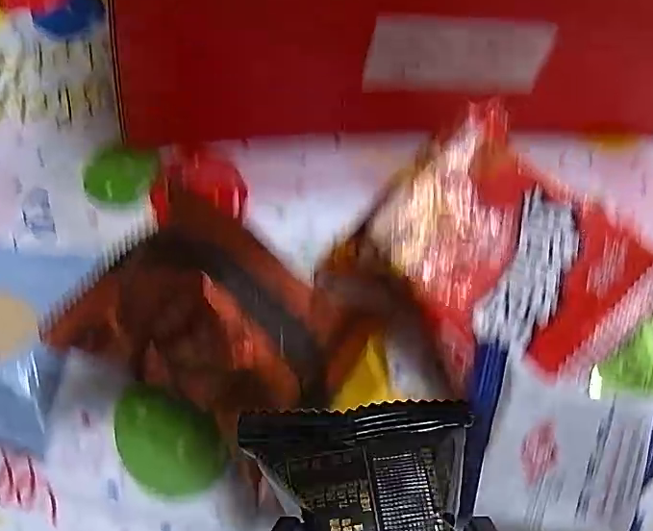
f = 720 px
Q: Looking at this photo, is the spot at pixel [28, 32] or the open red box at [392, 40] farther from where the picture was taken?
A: It would be the spot at pixel [28, 32].
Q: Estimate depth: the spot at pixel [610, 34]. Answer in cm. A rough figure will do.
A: 29cm from the camera.
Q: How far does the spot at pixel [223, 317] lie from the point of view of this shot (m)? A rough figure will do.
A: Looks like 0.21m.
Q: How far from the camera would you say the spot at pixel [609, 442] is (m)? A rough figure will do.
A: Roughly 0.23m from the viewpoint.
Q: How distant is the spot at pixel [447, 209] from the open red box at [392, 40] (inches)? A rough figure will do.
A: 3in
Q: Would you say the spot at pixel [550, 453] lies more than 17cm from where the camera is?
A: Yes
